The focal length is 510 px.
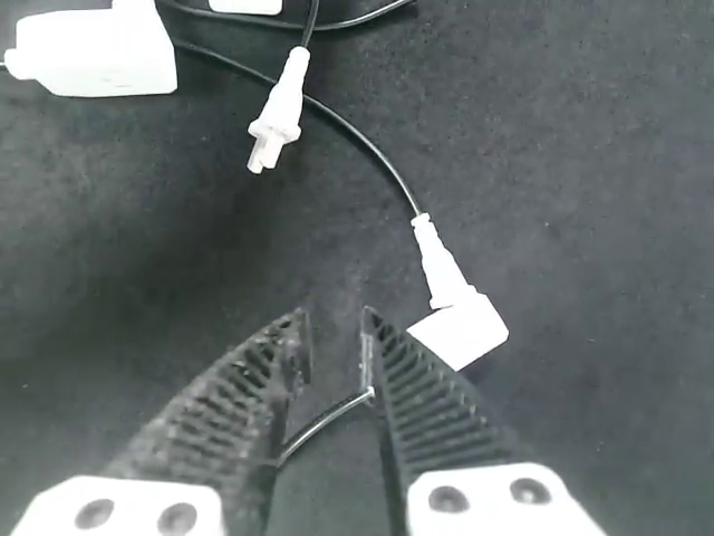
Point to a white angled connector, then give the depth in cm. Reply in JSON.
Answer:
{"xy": [457, 328], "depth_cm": 18.9}

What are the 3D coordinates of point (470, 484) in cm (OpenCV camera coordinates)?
(1.8, 3.4, 7.7)

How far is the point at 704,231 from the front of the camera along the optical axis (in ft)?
0.758

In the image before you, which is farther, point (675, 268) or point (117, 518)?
point (675, 268)

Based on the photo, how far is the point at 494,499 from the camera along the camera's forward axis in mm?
75

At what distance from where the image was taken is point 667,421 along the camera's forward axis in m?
0.222

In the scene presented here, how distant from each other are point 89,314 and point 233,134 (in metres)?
0.091

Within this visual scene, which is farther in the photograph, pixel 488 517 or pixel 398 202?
pixel 398 202

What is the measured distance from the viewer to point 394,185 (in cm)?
21.5

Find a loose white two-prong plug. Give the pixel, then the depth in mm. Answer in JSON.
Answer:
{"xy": [277, 112], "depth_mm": 194}

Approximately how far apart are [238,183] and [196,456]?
5.51 inches

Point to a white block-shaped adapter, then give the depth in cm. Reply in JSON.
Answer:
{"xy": [96, 61], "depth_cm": 17.6}

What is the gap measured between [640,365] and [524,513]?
0.181 m

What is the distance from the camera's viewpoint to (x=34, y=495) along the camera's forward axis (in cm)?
19.1

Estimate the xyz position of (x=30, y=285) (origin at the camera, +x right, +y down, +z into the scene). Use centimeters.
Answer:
(-12.3, 1.0, 19.5)

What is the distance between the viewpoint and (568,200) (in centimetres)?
22.4

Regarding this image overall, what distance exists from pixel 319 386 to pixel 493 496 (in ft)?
0.443

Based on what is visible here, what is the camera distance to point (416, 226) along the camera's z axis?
205mm

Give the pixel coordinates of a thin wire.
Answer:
(324,419)

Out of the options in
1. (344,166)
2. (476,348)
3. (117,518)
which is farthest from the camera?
(344,166)

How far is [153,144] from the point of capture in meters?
0.204
